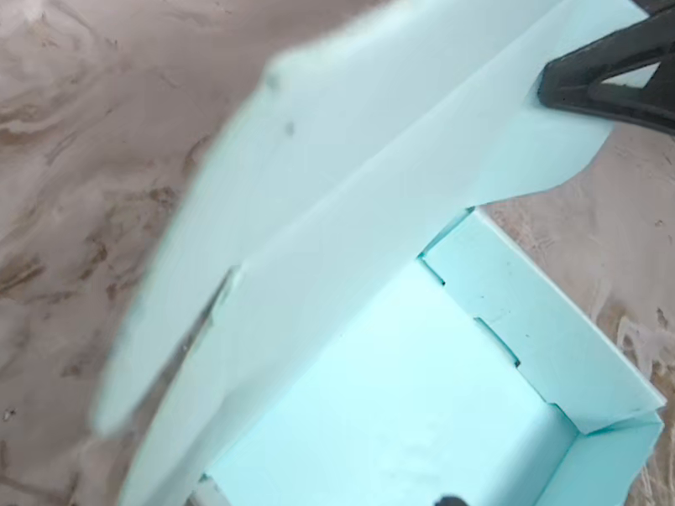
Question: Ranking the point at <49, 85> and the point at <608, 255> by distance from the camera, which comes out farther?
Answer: point at <608, 255>

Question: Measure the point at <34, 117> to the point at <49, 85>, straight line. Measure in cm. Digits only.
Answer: 1.9

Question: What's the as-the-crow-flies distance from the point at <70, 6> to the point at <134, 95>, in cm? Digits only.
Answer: 6.2

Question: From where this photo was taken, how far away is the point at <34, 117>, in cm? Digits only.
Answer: 23.5

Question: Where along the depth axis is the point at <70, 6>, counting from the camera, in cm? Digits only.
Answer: 26.7

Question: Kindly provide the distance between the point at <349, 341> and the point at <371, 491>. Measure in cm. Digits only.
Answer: 5.5

